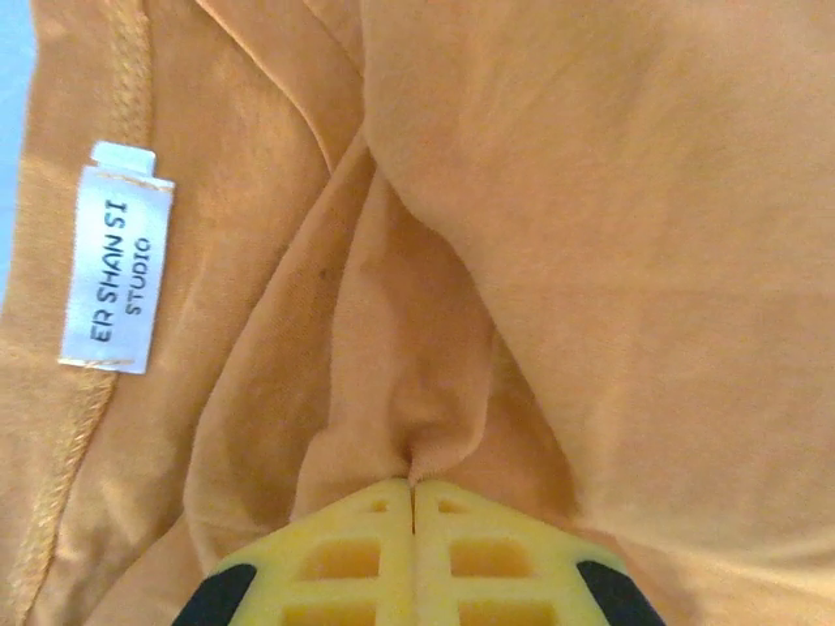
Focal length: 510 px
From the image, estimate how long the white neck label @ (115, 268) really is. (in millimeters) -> Looks like 47 mm.
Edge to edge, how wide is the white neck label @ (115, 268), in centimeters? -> Looks like 1.8 cm.
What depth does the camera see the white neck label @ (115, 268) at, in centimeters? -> About 10.6 cm.
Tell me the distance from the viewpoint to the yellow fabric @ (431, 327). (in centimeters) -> Depth: 10.2 cm.
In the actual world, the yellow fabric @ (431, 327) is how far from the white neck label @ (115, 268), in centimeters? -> Best guess: 6.7 cm.
